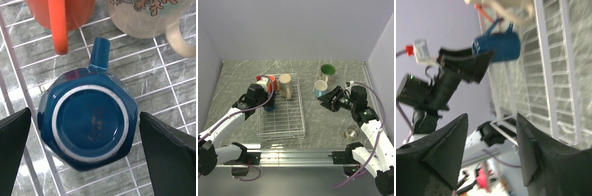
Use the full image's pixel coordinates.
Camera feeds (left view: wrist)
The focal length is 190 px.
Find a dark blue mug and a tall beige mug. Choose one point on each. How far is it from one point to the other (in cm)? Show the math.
Dark blue mug: pixel (88, 122), depth ~ 11.4 cm
Tall beige mug: pixel (155, 4), depth ~ 16.4 cm
Offset in the image plane ~ 11.1 cm
Depth offset = 16.4 - 11.4 = 5.0 cm
Total distance = sqrt(offset in the image plane**2 + depth offset**2) = sqrt(11.1**2 + 5.0**2) = 12.2 cm
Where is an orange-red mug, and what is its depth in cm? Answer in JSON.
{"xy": [57, 0], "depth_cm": 14.6}
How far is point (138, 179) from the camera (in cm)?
27.4
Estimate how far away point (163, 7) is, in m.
0.165
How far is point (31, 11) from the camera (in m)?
0.208
